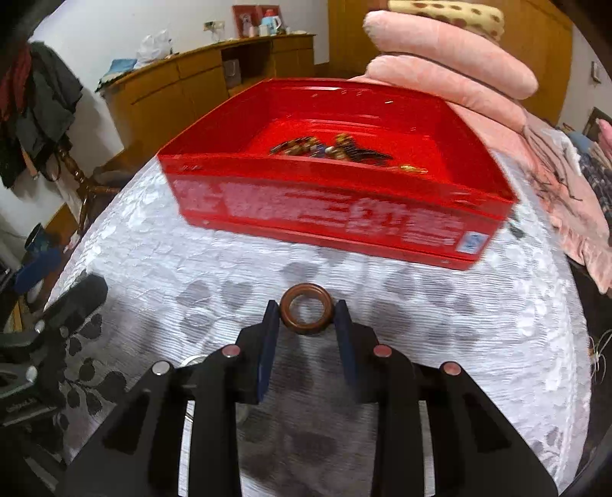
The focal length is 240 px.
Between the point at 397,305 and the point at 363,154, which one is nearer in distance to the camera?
the point at 397,305

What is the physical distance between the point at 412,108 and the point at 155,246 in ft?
1.094

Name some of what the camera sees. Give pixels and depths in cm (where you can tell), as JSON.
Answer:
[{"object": "red metal tin", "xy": [337, 214], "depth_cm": 13.6}, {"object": "thin silvery bangle", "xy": [190, 360]}]

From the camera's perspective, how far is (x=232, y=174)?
5.06 inches

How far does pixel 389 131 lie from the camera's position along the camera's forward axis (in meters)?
0.279

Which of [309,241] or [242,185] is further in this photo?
[309,241]

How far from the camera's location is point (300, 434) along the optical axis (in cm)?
9.2

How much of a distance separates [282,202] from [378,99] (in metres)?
0.231

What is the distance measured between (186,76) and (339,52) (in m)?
2.870

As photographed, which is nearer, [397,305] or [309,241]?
[397,305]

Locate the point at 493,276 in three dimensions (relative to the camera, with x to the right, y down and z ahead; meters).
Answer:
(0.145, 0.020, 0.140)

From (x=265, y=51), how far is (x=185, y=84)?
2.982 ft

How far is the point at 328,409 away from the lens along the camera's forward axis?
3.94 inches

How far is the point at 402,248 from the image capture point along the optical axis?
0.472 feet

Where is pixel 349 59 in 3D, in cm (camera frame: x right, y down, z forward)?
(64.8, -296.4, 269.9)

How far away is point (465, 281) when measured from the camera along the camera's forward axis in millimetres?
140

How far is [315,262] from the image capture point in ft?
0.515

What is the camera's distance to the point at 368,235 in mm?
143
